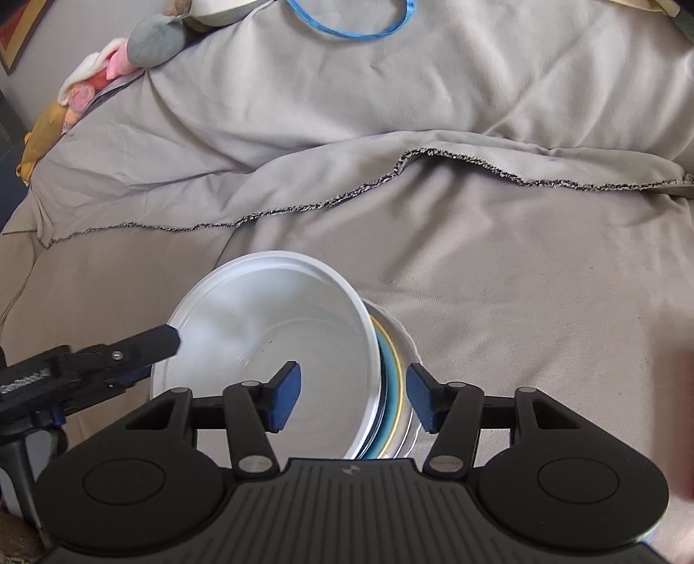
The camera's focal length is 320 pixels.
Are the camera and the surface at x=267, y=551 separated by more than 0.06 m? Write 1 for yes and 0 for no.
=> 0
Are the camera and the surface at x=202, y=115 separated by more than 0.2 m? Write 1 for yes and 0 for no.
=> 1
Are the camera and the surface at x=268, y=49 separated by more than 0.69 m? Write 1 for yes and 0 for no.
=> 0
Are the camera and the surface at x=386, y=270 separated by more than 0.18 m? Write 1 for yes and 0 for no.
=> 1
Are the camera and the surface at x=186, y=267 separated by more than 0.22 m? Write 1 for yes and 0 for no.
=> 1
